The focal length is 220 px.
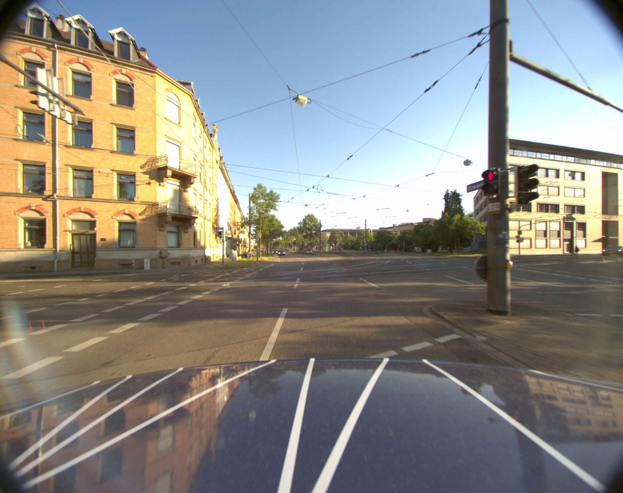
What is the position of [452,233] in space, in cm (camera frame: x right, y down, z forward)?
(2568, -281, 4026)

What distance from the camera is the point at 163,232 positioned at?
17.2 m

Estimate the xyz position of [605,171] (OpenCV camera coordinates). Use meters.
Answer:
(64.11, -17.01, 47.99)

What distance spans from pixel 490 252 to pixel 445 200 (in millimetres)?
55941

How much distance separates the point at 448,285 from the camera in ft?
33.5

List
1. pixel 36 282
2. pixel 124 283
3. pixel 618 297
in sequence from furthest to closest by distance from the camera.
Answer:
pixel 36 282, pixel 124 283, pixel 618 297

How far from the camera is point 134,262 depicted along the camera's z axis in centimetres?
1616

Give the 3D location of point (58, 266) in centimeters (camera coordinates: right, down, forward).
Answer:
(-1688, 118, 1455)

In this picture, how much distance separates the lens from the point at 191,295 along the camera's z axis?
822cm

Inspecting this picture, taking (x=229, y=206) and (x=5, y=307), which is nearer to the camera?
(x=5, y=307)

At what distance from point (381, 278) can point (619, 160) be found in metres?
80.7

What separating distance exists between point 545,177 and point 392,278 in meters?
54.7

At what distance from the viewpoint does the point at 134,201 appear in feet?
53.2

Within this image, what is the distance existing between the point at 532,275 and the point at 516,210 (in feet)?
44.6

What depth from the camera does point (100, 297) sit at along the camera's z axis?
8071 mm

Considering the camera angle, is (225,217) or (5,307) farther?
(225,217)

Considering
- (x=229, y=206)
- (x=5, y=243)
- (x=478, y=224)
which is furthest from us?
(x=229, y=206)

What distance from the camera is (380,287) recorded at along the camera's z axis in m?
9.65

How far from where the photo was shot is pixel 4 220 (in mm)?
13606

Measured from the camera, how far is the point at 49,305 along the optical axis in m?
6.99

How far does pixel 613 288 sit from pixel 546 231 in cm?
4826

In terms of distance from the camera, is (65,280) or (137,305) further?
(65,280)

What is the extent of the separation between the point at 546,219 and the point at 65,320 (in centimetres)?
6559
